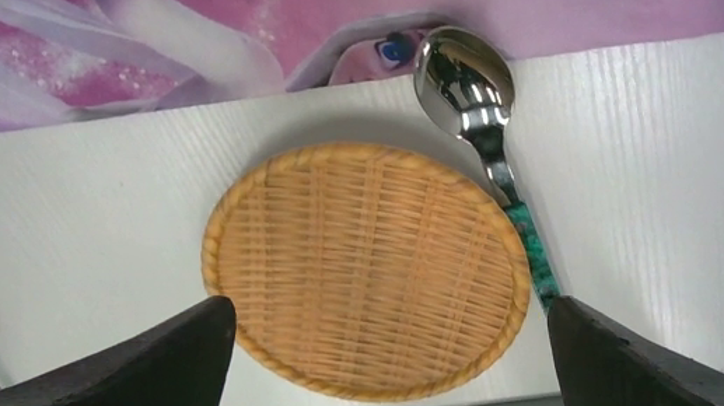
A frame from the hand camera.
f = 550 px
(1) Is the round wicker plate seen at (369, 266) too wide to fit in a gripper that opens to 9 cm? Yes or no?
Solution: Yes
(2) Answer down or up: on screen, which way is the round wicker plate seen at (369, 266) from the spoon seen at (467, 90)?
Solution: Down
